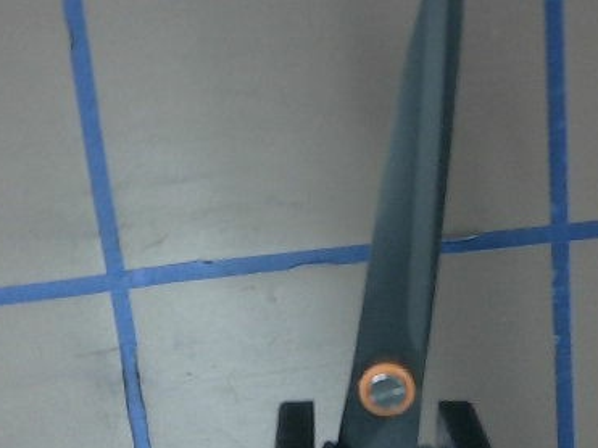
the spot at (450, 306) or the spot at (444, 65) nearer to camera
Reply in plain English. Should be the spot at (444, 65).
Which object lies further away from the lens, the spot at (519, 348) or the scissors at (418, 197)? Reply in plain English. Looks like the spot at (519, 348).
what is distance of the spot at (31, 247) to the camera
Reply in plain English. 40.3 cm.
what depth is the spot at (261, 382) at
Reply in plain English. Close to 41.5 cm.
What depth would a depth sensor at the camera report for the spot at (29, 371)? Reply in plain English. The spot at (29, 371) sits about 41.6 cm away.
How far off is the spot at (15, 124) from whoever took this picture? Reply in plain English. About 39.1 cm.
